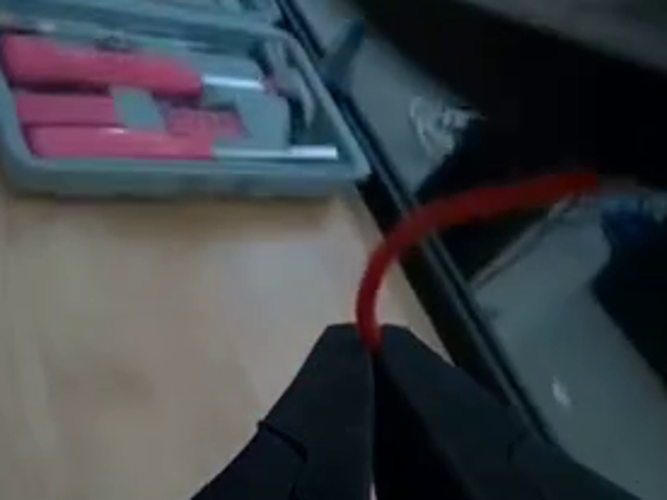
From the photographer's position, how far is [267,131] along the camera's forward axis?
0.427 metres

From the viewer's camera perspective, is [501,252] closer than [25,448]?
No

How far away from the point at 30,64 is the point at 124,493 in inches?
7.85

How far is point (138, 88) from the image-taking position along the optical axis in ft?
1.283

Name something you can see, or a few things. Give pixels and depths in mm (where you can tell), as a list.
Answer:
- wire (424,223)
- tray (129,42): 408 mm

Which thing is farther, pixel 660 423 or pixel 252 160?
pixel 660 423

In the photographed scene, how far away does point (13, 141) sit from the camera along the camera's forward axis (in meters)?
0.319

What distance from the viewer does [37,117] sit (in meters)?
0.339

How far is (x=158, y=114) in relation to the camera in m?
0.385

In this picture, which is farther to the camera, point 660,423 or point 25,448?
point 660,423

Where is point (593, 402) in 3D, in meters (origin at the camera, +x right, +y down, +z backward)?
(0.601, 0.353, -1.863)

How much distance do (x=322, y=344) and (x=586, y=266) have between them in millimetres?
2235

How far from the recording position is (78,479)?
0.896ft

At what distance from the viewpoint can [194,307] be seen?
13.65 inches

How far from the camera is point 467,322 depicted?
418 millimetres

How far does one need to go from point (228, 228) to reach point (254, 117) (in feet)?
0.243

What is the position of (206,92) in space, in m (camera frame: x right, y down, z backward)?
(-0.069, -0.085, -0.420)

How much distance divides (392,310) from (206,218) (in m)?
0.111
